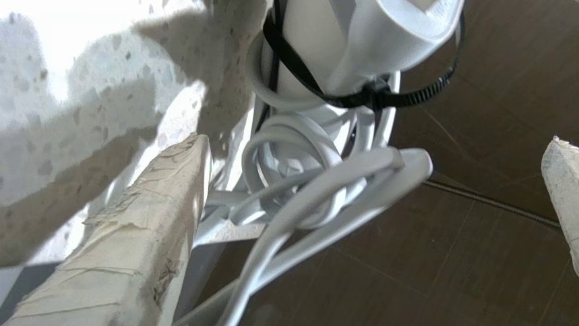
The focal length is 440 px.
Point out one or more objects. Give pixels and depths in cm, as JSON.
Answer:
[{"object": "hair dryer", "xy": [356, 11], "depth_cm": 9.9}]

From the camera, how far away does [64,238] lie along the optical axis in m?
0.122

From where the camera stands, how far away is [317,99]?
0.133 meters

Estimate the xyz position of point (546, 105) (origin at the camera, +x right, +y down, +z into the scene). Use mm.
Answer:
(291, -66, 464)

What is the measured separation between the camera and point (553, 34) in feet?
1.171

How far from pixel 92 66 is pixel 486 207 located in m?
0.972

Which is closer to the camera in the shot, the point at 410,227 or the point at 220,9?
the point at 220,9

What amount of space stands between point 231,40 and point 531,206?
0.848m

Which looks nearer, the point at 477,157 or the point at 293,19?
the point at 293,19

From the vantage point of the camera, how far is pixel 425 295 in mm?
927

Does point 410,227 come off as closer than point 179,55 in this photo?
No

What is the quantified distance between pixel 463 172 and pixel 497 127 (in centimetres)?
28.3

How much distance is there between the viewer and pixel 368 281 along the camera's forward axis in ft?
3.114

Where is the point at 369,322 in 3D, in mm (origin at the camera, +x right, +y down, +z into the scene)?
(175, 354, 936)

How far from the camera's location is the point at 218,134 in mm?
179

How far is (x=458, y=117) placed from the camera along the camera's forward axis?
62.2cm

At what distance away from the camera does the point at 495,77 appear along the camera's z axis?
1.541 feet

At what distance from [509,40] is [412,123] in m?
0.349
